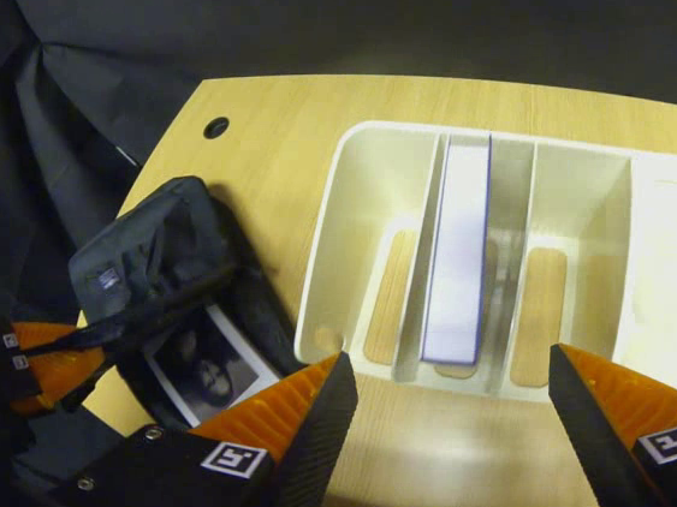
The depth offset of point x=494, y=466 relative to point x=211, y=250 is -5.5 inches.
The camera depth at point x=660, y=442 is 2.3 inches.
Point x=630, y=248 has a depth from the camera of 9.1 inches.
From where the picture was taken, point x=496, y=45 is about 16.1 inches away.
